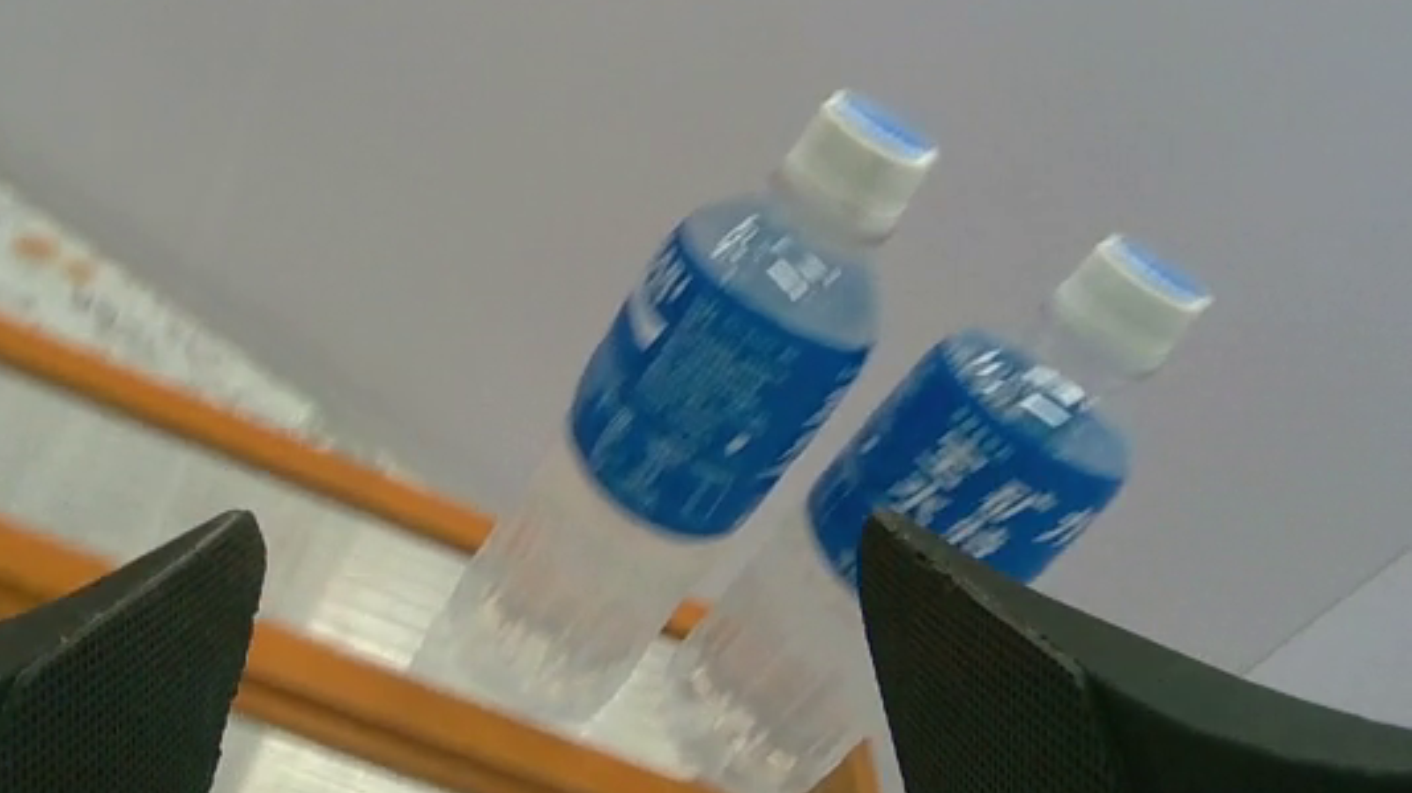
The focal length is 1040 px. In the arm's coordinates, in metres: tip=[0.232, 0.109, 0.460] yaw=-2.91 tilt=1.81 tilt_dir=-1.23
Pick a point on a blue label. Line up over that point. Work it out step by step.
Blue label: pixel (704, 397)
Spot straight below the gripper: below the image
Error right in the image ≈ 0.050 m
Error up in the image ≈ 0.099 m
Image right, in the arm's axes = (cos(yaw), sin(yaw)) = (cos(-2.91), sin(-2.91)) = (-0.973, -0.230)
Image up, in the arm's axes = (-sin(yaw), cos(yaw)) = (0.230, -0.973)
Move = error right × image right + error up × image up = 0.050 × (-0.973, -0.230) + 0.099 × (0.230, -0.973) = (-0.026, -0.108) m
Goal = tip + move = (0.232, 0.109) + (-0.026, -0.108) = (0.206, 0.001) m
Length of the move = √((-0.026)² + (-0.108)²) = 0.111 m
Already lined up (within 0.02 m)? 0.111 ≥ 0.02, so no
